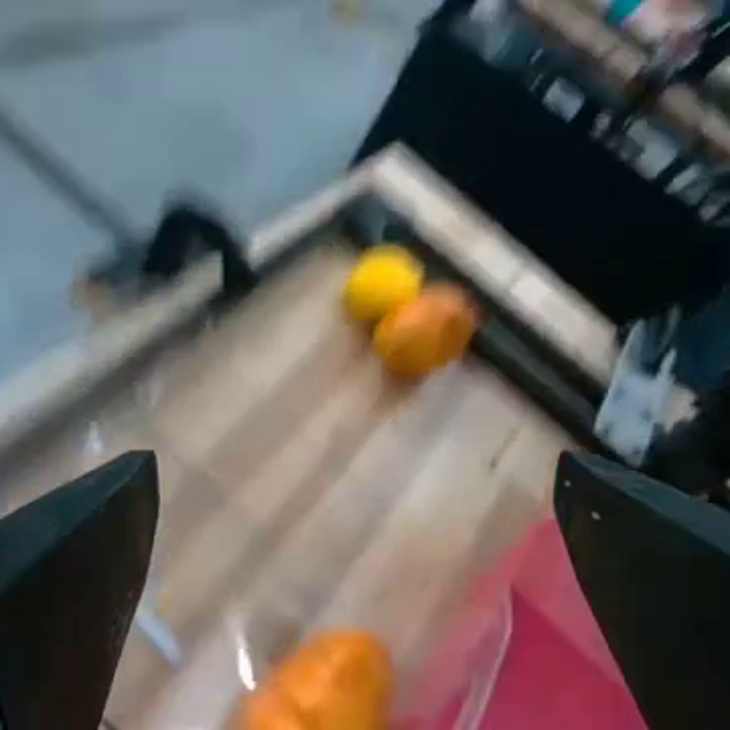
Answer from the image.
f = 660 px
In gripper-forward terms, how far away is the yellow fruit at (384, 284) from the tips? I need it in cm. 42.7
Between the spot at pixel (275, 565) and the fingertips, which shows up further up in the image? the fingertips
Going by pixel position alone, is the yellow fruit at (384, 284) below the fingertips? no
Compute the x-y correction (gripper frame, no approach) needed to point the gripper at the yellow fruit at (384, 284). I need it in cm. 5.3 right, then 6.1 down
